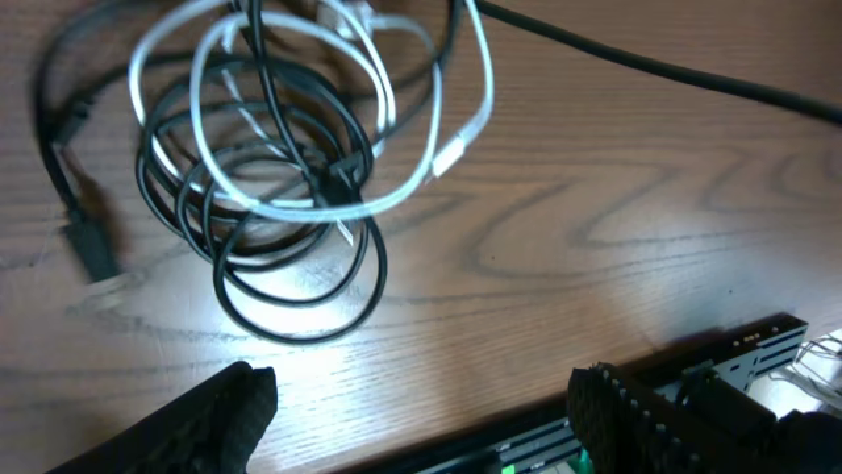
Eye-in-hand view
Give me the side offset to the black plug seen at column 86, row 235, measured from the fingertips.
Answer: 15.7 cm to the left.
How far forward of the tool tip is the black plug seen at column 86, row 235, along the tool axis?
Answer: Approx. 10.6 cm.
